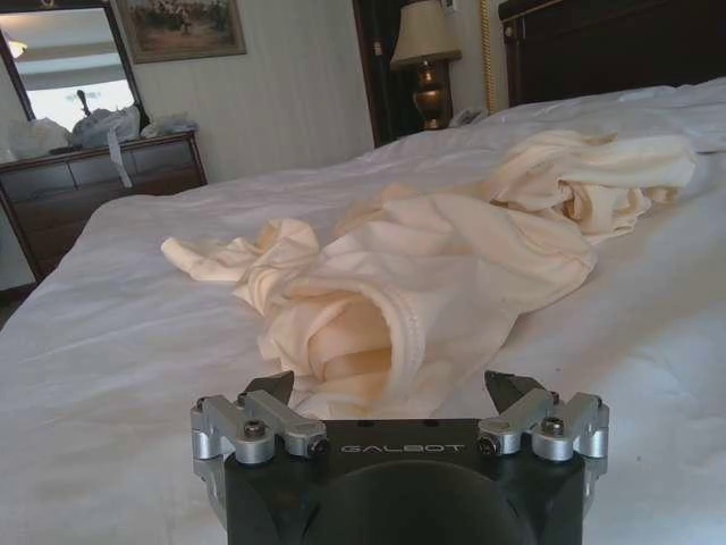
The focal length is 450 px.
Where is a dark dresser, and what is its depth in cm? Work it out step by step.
Pixel: (51, 193)
Opposite edges: (11, 226), (194, 143)
Size in the image = sqrt((194 - 11)^2 + (226 - 143)^2) = 201 px
Real size: about 118.4 cm
Distance from the camera = focal length * real size / size in the image = 450 * 118.4 / 201 = 265.1 cm
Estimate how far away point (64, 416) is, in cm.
27.1
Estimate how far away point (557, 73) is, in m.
2.147
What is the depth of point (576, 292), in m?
0.344
